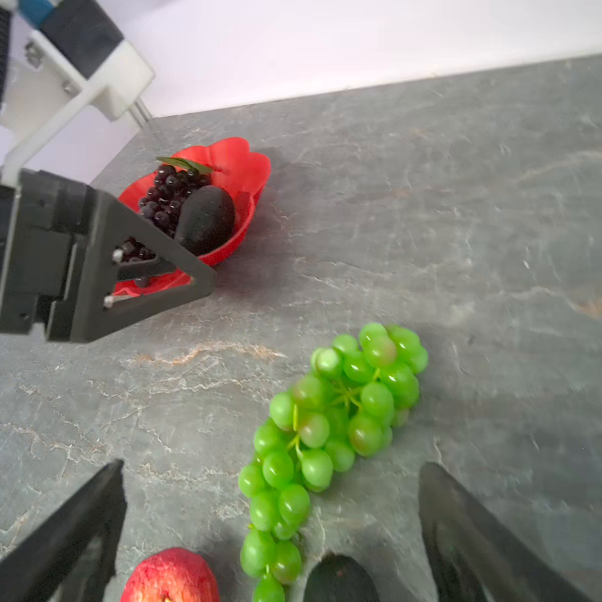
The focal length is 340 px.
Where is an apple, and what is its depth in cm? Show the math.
Pixel: (171, 578)
Endpoints: (131, 574), (213, 574)
Apparent size = 213 - 131 = 82 px
True size ~ 4.7 cm
Distance from the camera = focal length * true size / apparent size = 340 * 4.7 / 82 = 19.5 cm
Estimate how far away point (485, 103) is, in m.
0.375
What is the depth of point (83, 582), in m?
0.078
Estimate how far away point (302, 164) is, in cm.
44.5
